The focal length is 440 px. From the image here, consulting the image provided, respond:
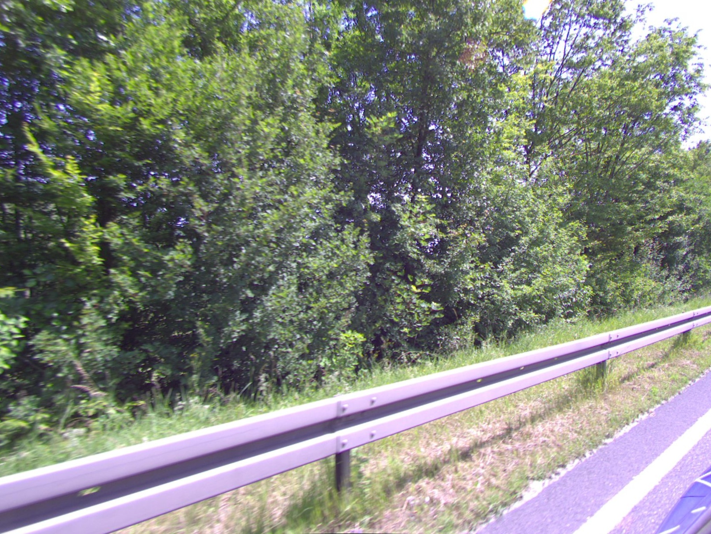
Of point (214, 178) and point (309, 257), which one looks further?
point (309, 257)

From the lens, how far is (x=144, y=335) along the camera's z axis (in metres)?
5.23

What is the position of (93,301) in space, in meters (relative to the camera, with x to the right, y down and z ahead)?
(-2.63, 0.33, 4.43)

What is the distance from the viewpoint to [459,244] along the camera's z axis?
26.3 feet

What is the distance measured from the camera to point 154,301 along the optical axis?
4804 millimetres

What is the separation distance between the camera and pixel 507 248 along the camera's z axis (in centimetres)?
970

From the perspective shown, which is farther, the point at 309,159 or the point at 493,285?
the point at 493,285

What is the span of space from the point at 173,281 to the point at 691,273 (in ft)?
73.8

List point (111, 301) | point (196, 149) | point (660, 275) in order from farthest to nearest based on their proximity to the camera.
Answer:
point (660, 275) → point (196, 149) → point (111, 301)

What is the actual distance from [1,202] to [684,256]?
2369cm

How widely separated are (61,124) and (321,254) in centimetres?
346

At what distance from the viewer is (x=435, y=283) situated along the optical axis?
7.93 metres

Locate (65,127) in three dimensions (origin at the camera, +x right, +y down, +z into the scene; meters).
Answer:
(-3.23, -1.50, 4.91)

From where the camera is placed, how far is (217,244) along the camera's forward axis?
4783mm

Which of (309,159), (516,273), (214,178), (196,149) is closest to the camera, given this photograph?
(214,178)

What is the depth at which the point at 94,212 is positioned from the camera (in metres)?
5.19

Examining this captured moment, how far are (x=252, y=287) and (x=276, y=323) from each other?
69 cm

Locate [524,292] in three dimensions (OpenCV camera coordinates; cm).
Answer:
(300, 44, 784)

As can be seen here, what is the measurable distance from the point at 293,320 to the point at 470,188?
4823mm

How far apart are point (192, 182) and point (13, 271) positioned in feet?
7.86

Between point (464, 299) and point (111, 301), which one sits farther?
point (464, 299)

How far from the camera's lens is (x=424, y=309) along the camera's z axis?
803 cm

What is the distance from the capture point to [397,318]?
7802 millimetres
